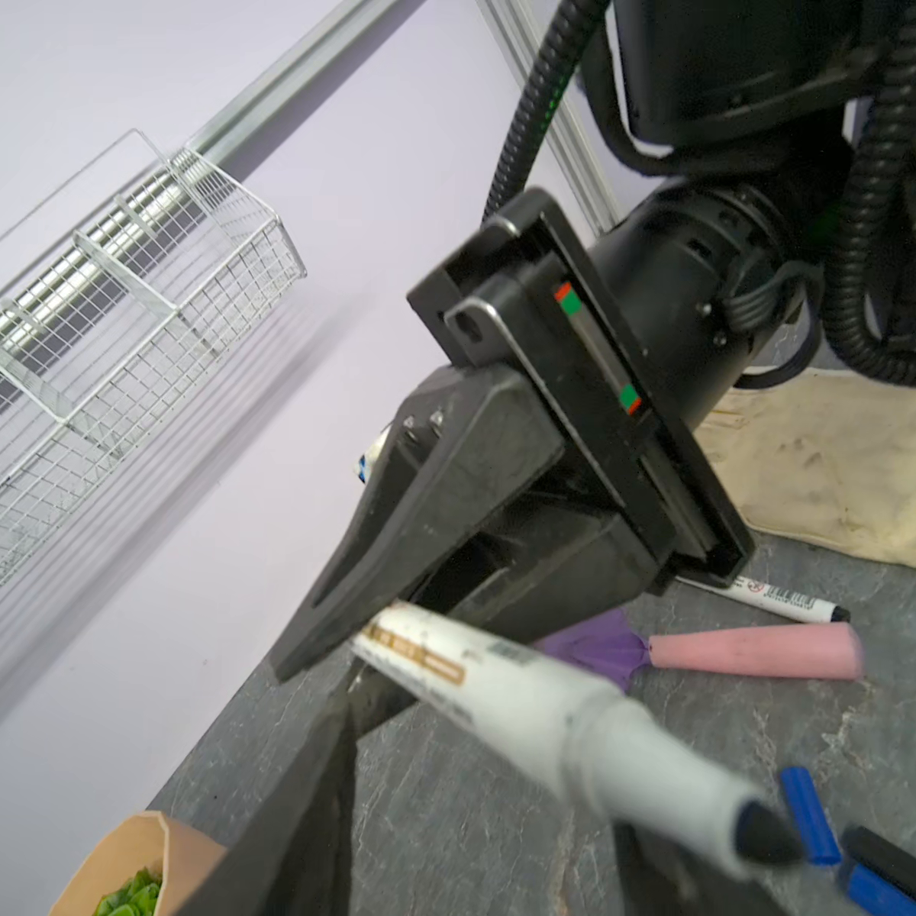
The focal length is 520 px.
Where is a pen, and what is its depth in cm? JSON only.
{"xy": [519, 697], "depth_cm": 6.7}
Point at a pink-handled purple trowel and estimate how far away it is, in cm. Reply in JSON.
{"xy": [750, 651], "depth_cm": 27.3}
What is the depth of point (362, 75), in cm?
59.6
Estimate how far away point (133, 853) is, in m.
0.350
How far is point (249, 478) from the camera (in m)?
0.596
